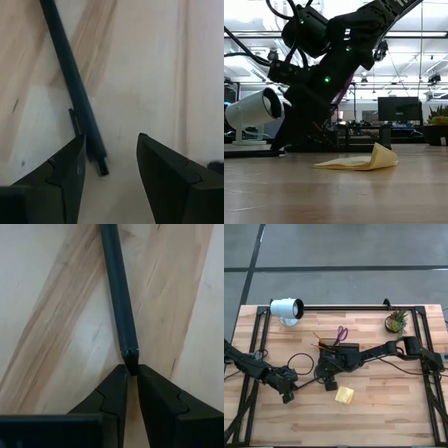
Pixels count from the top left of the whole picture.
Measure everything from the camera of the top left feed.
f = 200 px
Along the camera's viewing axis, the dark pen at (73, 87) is 5.0 in out.
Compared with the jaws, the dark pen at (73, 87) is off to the left.
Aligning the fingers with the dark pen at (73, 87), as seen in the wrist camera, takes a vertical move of 1.0 in up.
